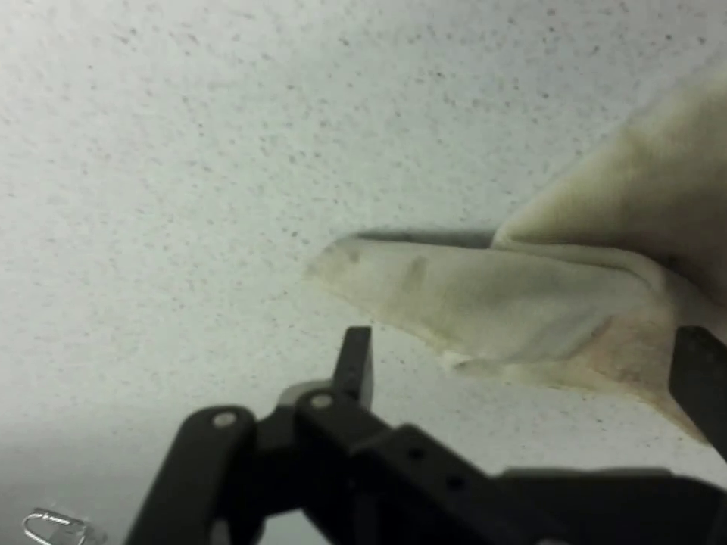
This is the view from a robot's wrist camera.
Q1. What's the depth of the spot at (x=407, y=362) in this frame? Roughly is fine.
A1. I'd estimate 28 centimetres.

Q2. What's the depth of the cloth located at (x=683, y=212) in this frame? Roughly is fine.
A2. I'd estimate 19 centimetres.

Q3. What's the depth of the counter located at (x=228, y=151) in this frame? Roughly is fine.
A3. I'd estimate 22 centimetres.

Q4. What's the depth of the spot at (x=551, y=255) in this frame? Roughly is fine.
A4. I'd estimate 20 centimetres.

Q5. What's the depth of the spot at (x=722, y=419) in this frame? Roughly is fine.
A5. I'd estimate 13 centimetres.

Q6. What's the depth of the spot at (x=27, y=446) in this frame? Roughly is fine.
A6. I'd estimate 42 centimetres.

